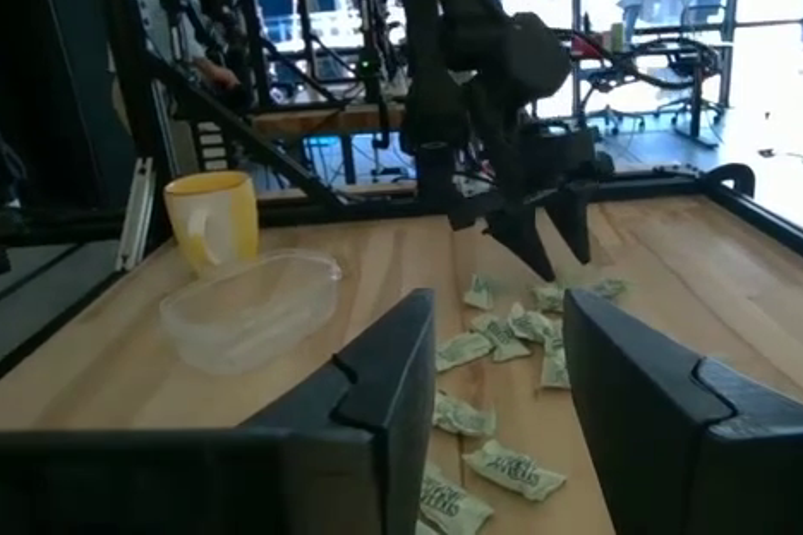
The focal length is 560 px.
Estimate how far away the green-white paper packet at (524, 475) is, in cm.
32.8
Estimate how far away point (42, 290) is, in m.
2.314
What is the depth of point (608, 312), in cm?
9.6
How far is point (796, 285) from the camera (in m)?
0.506
